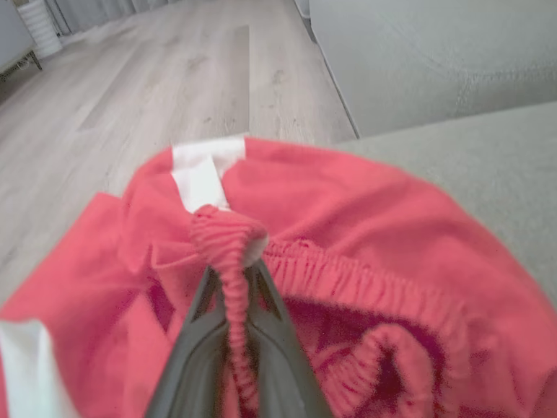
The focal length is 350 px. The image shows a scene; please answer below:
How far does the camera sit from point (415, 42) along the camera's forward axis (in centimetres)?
51.1

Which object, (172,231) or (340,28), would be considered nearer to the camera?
(172,231)

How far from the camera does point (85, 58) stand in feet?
7.688

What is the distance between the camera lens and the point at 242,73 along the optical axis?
4.955 feet

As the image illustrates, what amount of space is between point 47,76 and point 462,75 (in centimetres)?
254.7

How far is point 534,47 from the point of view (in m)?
0.422

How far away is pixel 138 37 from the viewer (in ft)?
7.924

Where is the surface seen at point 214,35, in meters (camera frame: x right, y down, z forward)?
(-0.366, -0.987, 2.055)

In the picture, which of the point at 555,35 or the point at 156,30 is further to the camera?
the point at 156,30

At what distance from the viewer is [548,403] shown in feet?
0.303

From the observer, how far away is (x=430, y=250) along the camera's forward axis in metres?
0.124

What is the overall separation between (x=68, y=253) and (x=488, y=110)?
1.473 feet

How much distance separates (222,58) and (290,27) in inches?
15.46

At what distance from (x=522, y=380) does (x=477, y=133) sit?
7.90 inches

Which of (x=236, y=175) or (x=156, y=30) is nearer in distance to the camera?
(x=236, y=175)

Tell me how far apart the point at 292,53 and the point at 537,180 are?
1500mm

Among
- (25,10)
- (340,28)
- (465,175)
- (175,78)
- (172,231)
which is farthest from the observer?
(25,10)

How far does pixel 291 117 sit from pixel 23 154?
1.110m

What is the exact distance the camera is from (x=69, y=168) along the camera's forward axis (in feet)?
3.913

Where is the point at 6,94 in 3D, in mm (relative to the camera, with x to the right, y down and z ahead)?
(-1748, -751, 2114)

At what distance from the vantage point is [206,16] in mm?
2417

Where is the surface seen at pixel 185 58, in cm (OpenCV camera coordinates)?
(-48.0, -77.8, 184.1)

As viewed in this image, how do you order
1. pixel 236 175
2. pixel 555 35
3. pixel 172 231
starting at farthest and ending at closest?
1. pixel 555 35
2. pixel 236 175
3. pixel 172 231
